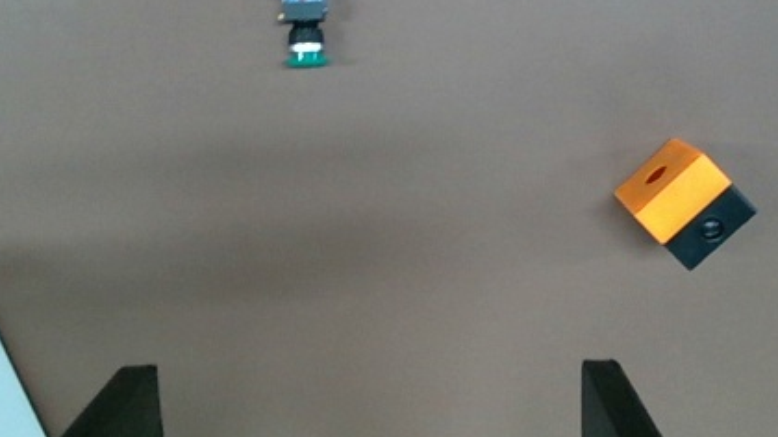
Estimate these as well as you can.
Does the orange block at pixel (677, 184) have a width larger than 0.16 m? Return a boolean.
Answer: false
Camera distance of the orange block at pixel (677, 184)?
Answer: 0.550 m from the camera.
